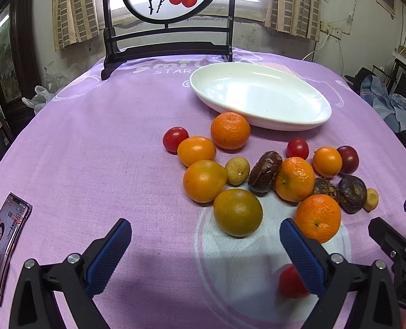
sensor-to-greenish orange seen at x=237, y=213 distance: 127 millimeters
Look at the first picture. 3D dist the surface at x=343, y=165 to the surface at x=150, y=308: 254 millimeters
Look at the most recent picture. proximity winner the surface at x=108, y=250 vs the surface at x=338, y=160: The surface at x=108, y=250
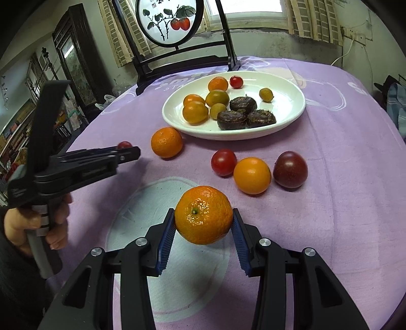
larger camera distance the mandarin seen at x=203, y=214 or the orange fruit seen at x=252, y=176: The orange fruit
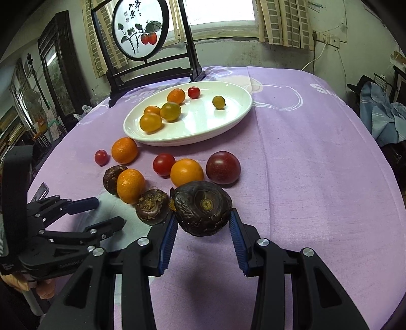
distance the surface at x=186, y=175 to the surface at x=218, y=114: 167 millimeters
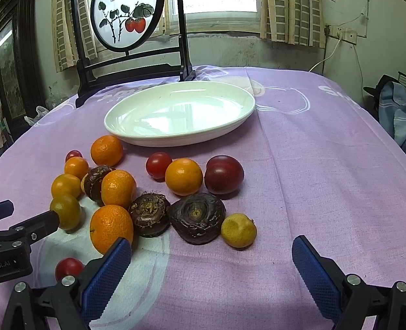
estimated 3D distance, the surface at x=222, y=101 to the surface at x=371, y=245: 335 millimeters
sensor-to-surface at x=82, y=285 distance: 61 millimeters
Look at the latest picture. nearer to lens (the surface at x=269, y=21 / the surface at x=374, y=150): The surface at x=374, y=150
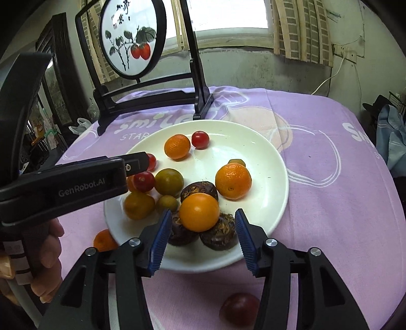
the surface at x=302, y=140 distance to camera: 241 millimeters
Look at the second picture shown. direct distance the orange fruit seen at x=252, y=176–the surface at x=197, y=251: 89 millimeters
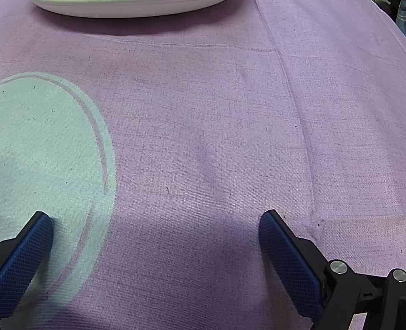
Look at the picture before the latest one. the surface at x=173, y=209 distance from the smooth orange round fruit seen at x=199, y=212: 54 millimeters
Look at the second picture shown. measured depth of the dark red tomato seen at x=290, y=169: 133 millimeters
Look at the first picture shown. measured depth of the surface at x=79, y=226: 141 millimeters
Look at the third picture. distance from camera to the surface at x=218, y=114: 280 millimeters
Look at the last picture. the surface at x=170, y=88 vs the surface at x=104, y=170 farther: The surface at x=170, y=88
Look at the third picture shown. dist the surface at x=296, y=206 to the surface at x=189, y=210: 118 millimeters
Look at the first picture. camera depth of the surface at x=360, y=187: 149 millimeters
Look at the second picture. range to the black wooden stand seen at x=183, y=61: 424 millimeters
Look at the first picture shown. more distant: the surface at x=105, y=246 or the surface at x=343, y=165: The surface at x=343, y=165
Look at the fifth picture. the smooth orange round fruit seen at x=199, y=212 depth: 135 millimeters
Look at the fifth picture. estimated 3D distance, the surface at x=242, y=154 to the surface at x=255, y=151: 22 millimeters
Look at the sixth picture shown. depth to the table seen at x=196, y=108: 149 millimeters
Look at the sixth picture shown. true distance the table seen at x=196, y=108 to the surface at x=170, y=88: 22 millimeters
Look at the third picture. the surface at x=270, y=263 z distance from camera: 59 millimeters
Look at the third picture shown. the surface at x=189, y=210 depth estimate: 104 millimeters
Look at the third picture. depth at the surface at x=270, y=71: 408 millimeters
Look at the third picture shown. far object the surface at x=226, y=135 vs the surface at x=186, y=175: The surface at x=226, y=135
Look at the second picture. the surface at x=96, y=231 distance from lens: 175 millimeters
